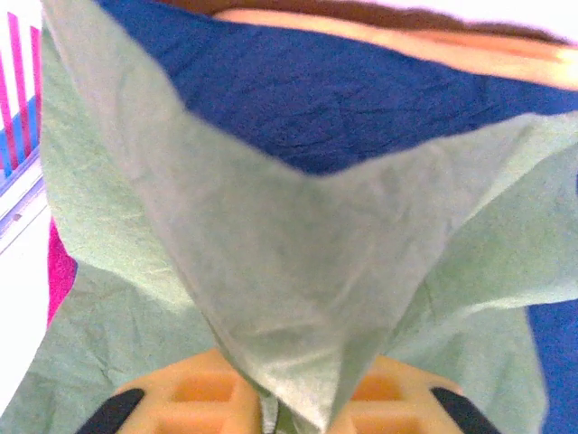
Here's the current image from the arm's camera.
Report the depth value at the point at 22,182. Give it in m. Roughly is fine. approximately 0.22 m
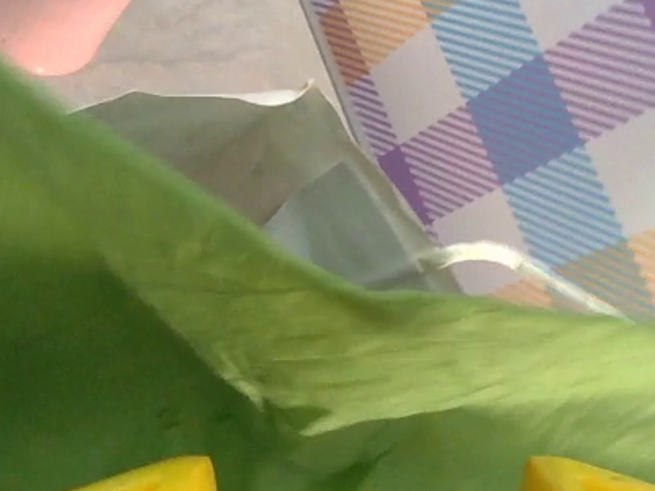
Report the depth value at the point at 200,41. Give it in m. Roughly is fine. approximately 0.52 m
